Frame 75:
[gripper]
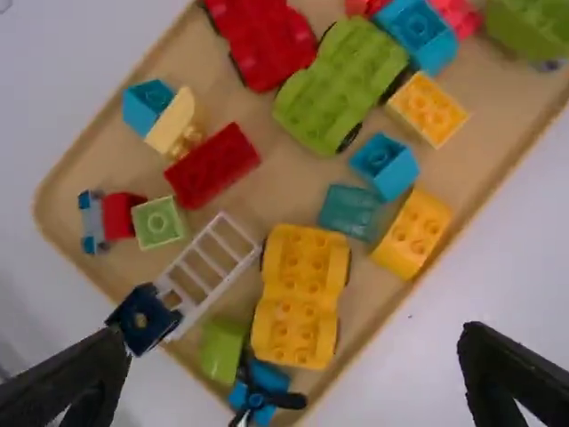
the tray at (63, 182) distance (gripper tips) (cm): 27.5
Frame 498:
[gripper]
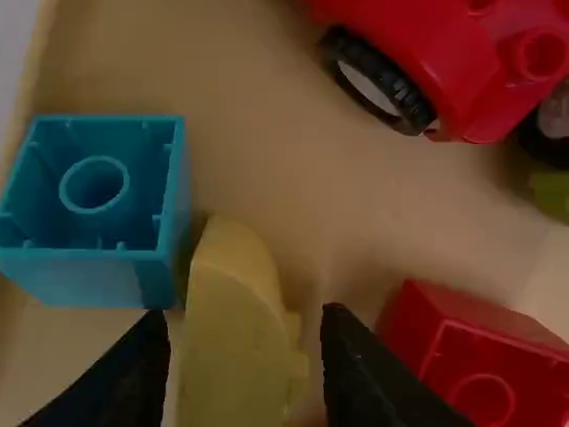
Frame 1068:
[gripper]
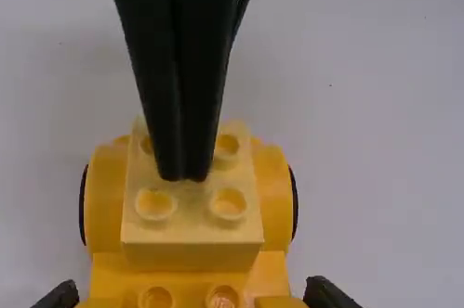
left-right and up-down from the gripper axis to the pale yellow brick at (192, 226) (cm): 0.0 left and 2.6 up
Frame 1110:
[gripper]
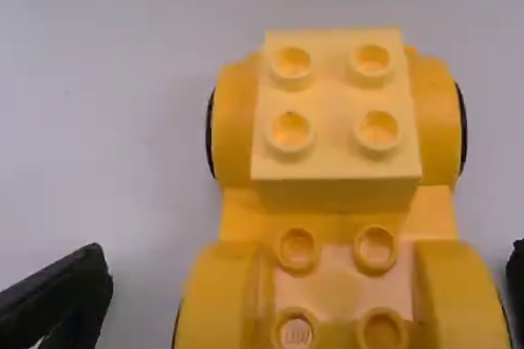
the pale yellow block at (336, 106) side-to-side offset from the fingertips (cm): 0.5 right
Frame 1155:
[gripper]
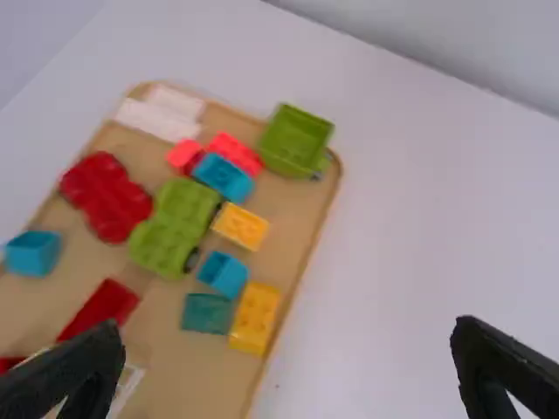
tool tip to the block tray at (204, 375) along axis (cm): 13.6
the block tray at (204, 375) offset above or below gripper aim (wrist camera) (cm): 18.9 down
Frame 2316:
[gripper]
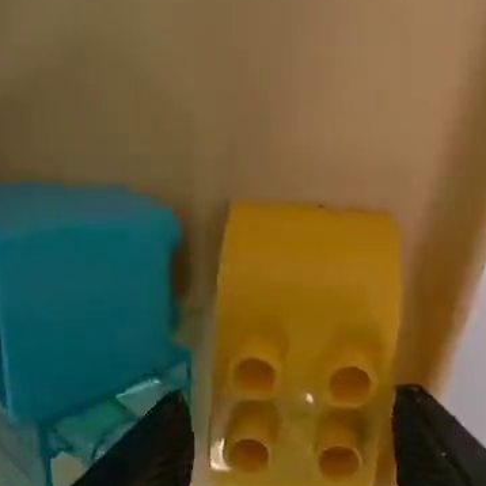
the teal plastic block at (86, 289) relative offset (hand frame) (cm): 3.4 left, 2.5 up and 0.3 forward
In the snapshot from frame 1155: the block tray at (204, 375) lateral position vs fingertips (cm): 7.3 left
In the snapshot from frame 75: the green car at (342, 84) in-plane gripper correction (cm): 3.5 right and 4.8 up
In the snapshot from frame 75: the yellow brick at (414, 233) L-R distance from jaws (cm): 8.4 right
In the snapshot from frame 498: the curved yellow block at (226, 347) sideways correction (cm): 0.4 left
